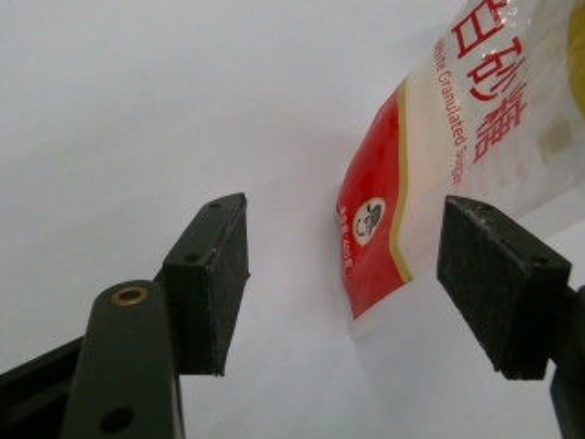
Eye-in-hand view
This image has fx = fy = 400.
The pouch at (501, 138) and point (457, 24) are 6.7 cm apart.
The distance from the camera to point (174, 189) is 19.9 cm.
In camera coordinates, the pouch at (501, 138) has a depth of 11.8 cm.
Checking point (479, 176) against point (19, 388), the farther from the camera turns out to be point (479, 176).
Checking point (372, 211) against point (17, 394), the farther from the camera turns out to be point (372, 211).
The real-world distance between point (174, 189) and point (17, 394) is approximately 14.2 cm.
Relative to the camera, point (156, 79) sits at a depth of 23.0 cm.
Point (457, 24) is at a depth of 15.7 cm.
